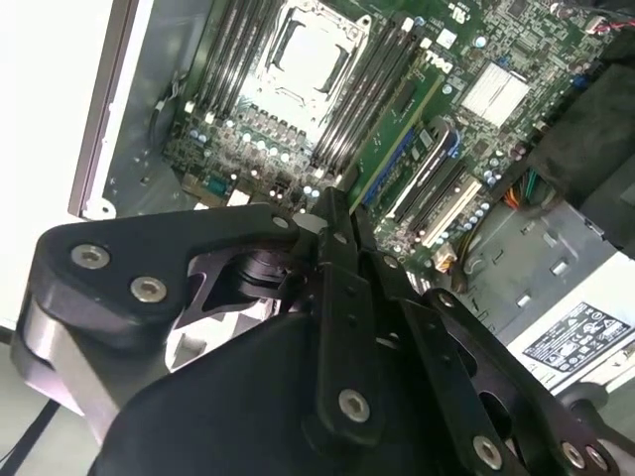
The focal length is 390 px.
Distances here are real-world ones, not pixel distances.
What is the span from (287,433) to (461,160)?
1.219ft

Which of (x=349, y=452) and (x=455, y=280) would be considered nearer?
(x=349, y=452)

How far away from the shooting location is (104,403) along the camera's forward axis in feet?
0.206

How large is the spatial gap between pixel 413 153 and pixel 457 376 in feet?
0.933

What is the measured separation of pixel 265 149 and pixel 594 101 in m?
0.284

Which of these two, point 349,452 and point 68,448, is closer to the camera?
point 349,452

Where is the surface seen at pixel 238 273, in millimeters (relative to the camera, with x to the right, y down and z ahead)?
(-22, 10, 110)

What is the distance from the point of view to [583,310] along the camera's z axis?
0.954 feet

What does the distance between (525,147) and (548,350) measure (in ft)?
0.616

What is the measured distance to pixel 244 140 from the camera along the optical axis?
1.246 feet

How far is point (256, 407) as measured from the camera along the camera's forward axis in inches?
2.50

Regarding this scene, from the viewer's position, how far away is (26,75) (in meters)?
0.388

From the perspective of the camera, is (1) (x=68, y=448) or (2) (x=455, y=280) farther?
(1) (x=68, y=448)

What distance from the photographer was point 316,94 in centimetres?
35.5

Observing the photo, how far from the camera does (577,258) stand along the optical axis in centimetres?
29.0

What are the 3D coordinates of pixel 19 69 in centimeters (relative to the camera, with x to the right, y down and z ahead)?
(-29.5, -16.5, 38.6)

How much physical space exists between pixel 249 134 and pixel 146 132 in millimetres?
95

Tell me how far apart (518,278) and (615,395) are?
0.412 metres

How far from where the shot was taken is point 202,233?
92mm

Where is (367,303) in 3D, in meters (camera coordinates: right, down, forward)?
(0.012, 0.016, 0.091)

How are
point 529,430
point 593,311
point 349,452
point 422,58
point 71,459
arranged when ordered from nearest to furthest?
point 349,452
point 529,430
point 593,311
point 422,58
point 71,459

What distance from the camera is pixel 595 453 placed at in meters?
0.083

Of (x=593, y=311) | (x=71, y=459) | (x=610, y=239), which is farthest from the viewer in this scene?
(x=71, y=459)
